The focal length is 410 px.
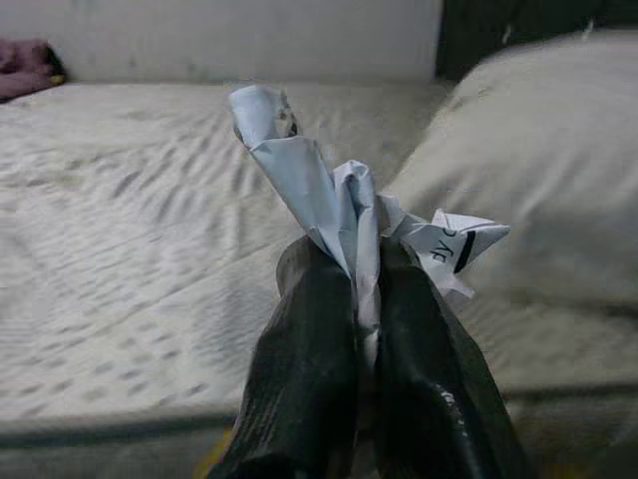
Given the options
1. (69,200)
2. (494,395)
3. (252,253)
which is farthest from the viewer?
(69,200)

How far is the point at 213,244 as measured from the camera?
14.70 inches

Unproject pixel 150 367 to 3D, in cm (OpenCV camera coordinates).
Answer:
(-9.9, 7.6, 23.8)

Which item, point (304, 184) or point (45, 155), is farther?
point (45, 155)

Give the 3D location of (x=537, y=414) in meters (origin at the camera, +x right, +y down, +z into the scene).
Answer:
(0.123, 0.099, 0.228)

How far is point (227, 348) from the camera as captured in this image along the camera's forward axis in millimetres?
251

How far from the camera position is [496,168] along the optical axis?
0.279 metres

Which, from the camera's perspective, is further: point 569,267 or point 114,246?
point 114,246

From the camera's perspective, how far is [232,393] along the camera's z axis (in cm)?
22.2

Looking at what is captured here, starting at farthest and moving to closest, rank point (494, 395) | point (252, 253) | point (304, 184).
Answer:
1. point (252, 253)
2. point (304, 184)
3. point (494, 395)

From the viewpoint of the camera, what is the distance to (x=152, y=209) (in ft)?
1.467

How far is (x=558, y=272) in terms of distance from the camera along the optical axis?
0.911 ft

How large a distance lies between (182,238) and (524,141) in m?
0.298

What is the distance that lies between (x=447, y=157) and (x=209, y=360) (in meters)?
0.218

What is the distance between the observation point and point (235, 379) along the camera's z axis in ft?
0.753

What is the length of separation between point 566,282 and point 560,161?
8.4 centimetres

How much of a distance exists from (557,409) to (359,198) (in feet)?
0.730

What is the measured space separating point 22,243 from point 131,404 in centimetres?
24.7

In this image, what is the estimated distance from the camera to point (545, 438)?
0.229m

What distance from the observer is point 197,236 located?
38.8 cm

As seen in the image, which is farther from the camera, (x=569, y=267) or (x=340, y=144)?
(x=340, y=144)

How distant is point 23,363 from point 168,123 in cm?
66.7

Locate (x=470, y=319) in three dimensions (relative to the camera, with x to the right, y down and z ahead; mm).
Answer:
(103, 56, 277)
